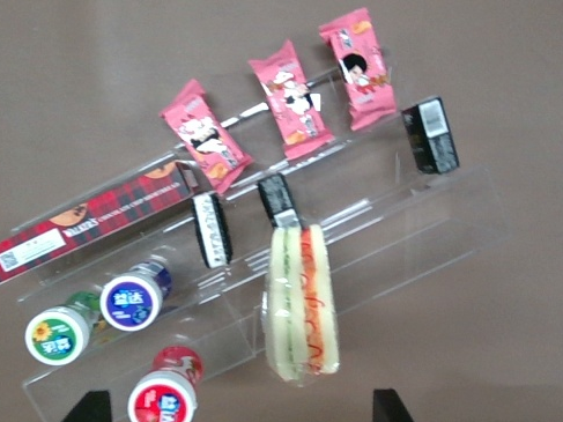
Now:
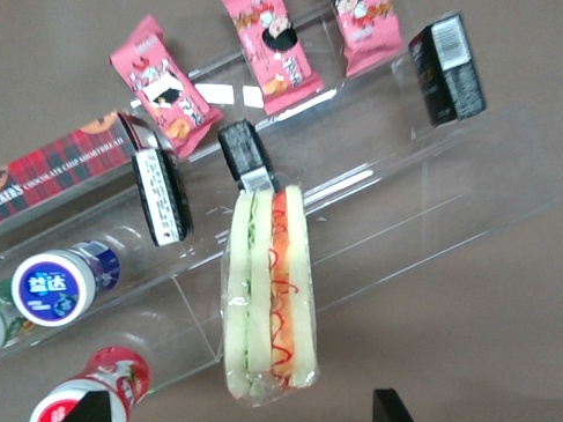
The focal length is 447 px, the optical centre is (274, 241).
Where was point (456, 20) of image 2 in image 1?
[437, 101]
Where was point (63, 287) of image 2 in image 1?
[140, 301]
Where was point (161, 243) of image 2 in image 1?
[212, 266]
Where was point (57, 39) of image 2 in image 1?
[111, 91]
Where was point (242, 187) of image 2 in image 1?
[275, 224]
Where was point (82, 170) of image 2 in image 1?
[146, 207]
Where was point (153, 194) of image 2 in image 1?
[207, 229]
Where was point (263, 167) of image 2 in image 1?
[291, 208]
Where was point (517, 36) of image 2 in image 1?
[486, 95]
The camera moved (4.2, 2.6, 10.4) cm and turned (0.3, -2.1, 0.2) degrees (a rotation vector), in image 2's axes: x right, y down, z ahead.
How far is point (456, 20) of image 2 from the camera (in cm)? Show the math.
Same point in image 1: (437, 101)
Lens distortion: small
Without the rotation = (437, 101) rotated by (-0.3, 2.1, -0.2) degrees = (455, 101)
Disparity in y = 101 - 20 = 81 px
Pixels from centre = 101 - 241 = -140 px
Depth = (focal length × move down - pixels from centre × move ahead) / disparity = (447 × 2.6 - (-140) × 10.4) / 81 = (1162.2 - (-1456)) / 81 = 2618.2 / 81 = 32.3 cm
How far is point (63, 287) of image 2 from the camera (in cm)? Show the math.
Same point in image 1: (140, 301)
Lens distortion: small
Without the rotation = (140, 301) rotated by (-0.3, 2.1, -0.2) degrees = (158, 303)
Disparity in x = 158 - 63 = 95 px
Pixels from centre = 158 - 274 = -116 px
Depth = (focal length × move right - pixels from centre × move ahead) / disparity = (447 × 4.2 - (-116) × 10.4) / 95 = (1877.4 - (-1206.4)) / 95 = 3083.8 / 95 = 32.5 cm
